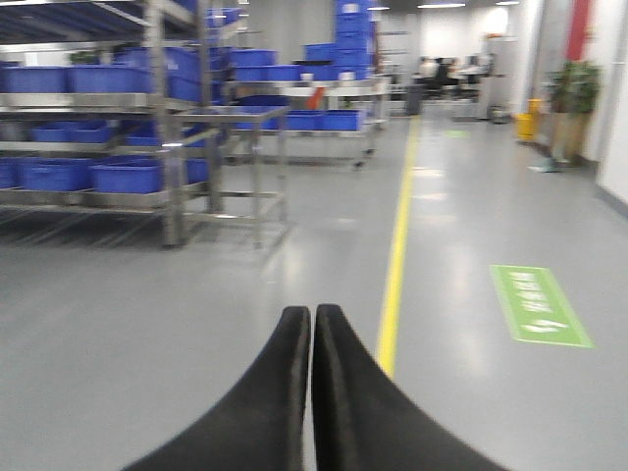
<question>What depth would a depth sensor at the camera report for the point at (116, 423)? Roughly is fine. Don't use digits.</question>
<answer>Five feet</answer>
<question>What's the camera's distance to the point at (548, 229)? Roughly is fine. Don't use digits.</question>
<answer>Ten feet</answer>
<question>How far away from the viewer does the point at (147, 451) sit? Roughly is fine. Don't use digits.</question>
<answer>Four feet</answer>
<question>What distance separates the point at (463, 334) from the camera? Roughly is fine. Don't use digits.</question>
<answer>Six feet</answer>
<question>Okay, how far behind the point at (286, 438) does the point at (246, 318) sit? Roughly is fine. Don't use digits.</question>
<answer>Seven feet</answer>
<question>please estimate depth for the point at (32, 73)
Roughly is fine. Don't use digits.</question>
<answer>Nine feet</answer>
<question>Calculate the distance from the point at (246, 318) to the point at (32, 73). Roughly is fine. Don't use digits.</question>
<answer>Six feet</answer>
